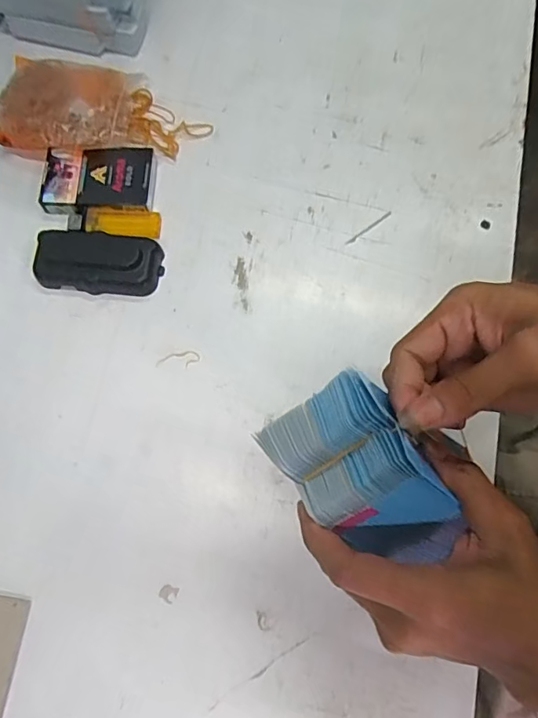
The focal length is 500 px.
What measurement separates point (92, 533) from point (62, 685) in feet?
0.345

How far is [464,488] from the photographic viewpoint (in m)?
0.259

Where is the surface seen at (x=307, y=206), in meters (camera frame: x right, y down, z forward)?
(0.035, -0.137, 0.475)

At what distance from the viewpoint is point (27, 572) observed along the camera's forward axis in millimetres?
367

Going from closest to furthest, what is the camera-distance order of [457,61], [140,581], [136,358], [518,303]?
[518,303] < [140,581] < [136,358] < [457,61]

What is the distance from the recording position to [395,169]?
1.587 feet

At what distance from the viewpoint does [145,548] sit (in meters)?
0.374

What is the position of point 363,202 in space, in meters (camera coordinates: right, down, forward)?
(0.087, -0.142, 0.476)

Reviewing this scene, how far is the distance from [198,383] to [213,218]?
0.157 metres

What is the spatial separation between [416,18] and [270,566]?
1.808 feet

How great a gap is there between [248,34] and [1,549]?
0.544 m

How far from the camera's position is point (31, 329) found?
0.436 m

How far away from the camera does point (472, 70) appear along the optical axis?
20.51 inches

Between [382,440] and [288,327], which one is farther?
[288,327]

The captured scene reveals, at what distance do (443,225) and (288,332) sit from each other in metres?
0.170

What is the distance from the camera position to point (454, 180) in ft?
1.574

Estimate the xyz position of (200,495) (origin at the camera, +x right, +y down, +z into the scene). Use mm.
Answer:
(-54, 108, 387)

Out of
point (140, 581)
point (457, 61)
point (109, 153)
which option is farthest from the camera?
point (457, 61)

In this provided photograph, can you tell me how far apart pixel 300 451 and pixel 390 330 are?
208 millimetres

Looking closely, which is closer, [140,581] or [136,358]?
[140,581]

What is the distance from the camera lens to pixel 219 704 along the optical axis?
1.103 ft

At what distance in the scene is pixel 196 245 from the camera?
0.467 meters
